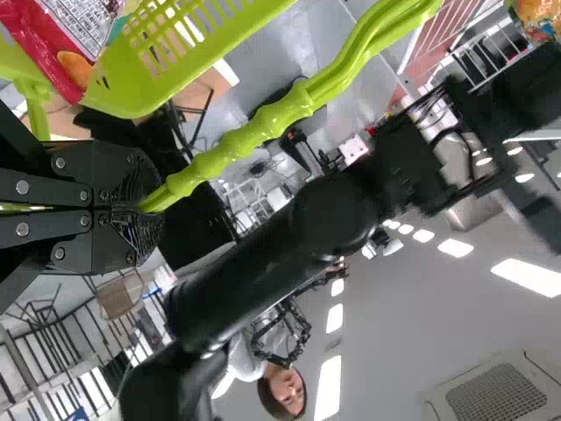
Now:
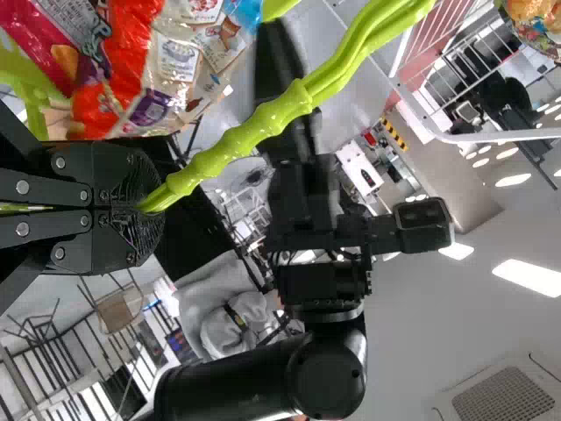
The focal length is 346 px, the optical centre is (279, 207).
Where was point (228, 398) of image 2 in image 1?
moved
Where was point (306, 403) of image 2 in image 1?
moved
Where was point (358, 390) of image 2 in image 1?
moved
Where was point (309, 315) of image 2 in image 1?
moved
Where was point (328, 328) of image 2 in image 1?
moved
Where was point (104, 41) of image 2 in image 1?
moved
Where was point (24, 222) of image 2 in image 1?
on the gripper
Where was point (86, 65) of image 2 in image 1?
moved
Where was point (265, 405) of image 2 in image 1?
moved
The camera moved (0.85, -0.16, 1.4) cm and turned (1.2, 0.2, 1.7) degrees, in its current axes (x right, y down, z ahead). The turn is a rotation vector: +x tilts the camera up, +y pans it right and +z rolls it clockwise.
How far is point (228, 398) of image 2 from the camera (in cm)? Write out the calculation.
Match in image 1: it moved, so can't triangulate
Depth by eye ≈ 33.4 cm
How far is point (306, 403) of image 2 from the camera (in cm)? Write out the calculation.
Match in image 1: it moved, so can't triangulate
Depth by eye ≈ 31.9 cm
